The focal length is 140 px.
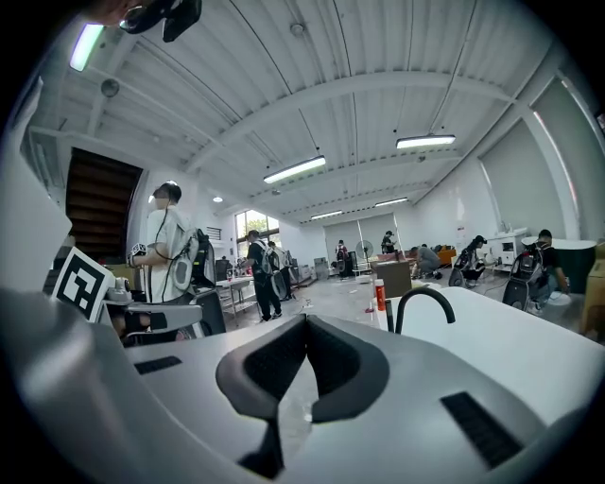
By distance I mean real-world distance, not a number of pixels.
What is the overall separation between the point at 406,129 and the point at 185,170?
16.397ft

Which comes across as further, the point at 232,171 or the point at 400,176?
the point at 400,176

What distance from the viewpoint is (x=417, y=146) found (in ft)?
8.946

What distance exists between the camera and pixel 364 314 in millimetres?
2481

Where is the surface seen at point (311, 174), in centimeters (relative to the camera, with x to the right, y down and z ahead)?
(31.2, -196.6, 394.0)

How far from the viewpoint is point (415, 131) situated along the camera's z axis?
2239 millimetres

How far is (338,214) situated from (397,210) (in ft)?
8.943

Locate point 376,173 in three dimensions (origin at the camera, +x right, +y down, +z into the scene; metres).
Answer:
(2.461, -2.207, 4.047)

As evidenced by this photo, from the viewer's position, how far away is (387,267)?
82.69 inches

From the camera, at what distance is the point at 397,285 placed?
2025mm

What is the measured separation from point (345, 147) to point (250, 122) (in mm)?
2184

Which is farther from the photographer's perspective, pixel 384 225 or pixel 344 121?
pixel 384 225

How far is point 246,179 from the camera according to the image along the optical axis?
3698mm

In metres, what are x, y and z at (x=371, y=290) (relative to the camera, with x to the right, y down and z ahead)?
(2.092, 1.471, 3.873)

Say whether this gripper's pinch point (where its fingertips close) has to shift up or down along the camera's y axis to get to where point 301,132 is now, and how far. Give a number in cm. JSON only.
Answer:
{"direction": "up", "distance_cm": 219.4}

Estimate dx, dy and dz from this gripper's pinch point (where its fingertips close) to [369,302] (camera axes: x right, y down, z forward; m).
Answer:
(1.626, 1.386, 2.933)

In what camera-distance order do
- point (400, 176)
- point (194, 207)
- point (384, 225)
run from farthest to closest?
point (384, 225)
point (400, 176)
point (194, 207)

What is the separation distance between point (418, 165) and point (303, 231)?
521.2 centimetres

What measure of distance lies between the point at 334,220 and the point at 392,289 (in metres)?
4.650

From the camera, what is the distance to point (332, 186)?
479.8 centimetres

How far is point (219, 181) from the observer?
3.481 metres

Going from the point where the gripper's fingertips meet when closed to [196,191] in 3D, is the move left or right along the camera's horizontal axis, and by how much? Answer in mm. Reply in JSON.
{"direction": "left", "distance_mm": 2467}

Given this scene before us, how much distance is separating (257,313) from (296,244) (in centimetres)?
388.6

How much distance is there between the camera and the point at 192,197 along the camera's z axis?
2844 mm

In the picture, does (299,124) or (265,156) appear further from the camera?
(265,156)

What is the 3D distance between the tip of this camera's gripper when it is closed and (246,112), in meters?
2.865

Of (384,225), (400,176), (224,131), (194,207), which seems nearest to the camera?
(224,131)
